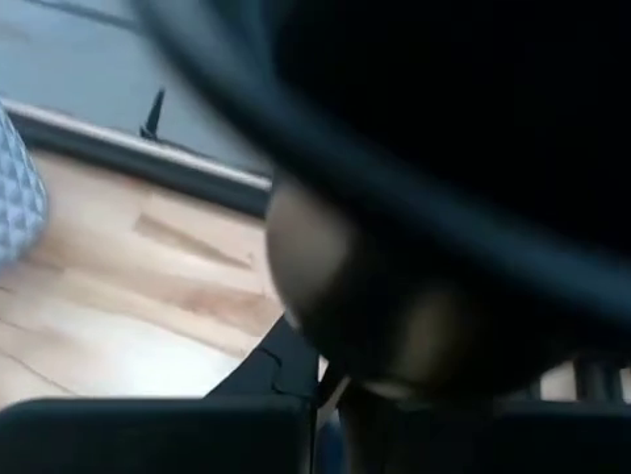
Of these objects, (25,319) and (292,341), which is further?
(25,319)

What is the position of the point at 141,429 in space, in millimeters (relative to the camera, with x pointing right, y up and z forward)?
(-14, -15, 33)

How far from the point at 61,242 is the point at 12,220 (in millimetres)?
44

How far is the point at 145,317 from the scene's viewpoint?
298mm

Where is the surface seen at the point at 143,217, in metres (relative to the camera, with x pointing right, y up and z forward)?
(-0.143, 0.016, 0.345)

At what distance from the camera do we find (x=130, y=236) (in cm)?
33.2

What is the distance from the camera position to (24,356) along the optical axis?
0.269 m

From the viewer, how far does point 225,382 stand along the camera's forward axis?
0.200 feet

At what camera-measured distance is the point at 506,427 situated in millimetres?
36

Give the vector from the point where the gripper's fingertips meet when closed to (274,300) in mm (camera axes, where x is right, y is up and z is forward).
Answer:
(-34, -29, 212)

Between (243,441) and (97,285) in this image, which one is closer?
(243,441)

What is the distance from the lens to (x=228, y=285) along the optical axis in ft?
1.059

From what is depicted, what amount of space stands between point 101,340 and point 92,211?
115 mm

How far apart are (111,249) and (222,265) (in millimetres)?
89

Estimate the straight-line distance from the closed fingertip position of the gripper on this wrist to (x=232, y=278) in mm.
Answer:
228

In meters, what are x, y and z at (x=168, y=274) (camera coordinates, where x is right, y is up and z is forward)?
(-0.112, -0.029, 0.319)

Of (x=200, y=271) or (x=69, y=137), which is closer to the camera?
(x=200, y=271)

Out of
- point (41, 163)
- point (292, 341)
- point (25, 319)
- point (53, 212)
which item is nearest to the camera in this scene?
point (292, 341)

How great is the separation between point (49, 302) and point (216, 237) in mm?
131

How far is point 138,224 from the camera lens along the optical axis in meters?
0.340

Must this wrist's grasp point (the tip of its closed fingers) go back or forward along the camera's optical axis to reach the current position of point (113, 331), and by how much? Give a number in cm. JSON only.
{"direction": "forward", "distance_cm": 17.9}

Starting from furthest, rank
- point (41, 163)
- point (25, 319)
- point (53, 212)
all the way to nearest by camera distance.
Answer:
1. point (41, 163)
2. point (53, 212)
3. point (25, 319)

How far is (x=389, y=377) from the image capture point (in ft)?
0.206

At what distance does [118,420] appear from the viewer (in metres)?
0.033

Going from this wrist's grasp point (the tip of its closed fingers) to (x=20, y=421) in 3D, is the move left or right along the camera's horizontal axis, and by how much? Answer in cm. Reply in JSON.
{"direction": "left", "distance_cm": 2.6}

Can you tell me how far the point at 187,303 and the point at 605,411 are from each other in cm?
29.9
